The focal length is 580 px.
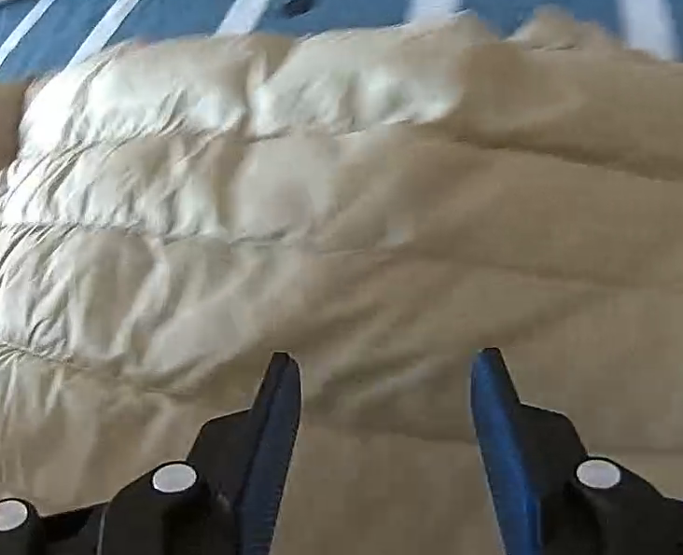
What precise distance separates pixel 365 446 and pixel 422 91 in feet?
0.366

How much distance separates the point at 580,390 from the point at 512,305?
2.9 centimetres

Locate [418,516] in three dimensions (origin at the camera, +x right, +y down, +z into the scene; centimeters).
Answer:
(1.8, 5.8, 13.1)

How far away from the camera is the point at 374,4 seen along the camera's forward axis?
12.73 inches

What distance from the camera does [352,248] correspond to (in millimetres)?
169

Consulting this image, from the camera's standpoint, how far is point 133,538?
0.067 metres

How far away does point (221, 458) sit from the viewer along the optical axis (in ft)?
0.289

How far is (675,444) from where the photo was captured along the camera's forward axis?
0.403ft

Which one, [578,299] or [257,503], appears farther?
[578,299]

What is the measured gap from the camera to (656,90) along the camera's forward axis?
0.529 ft

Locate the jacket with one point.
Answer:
(388, 214)

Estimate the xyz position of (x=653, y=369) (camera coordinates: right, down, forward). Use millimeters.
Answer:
(80, 25, 133)

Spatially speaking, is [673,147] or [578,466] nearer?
[578,466]

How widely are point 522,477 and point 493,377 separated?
2.7 cm

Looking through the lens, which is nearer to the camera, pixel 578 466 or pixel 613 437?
pixel 578 466

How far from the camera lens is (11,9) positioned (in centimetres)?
46.9

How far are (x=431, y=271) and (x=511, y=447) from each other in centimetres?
7.8

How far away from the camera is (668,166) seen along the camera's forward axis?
0.512ft
